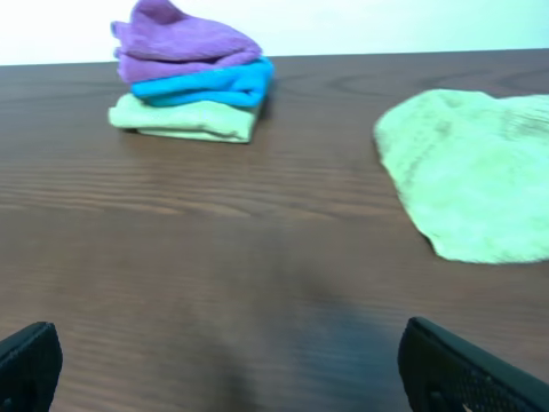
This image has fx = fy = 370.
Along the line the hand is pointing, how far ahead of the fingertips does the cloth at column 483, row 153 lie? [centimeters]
Approx. 20.6 centimeters
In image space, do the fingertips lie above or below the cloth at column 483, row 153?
Below
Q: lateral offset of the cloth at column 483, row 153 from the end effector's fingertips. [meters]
Right: 0.204 meters
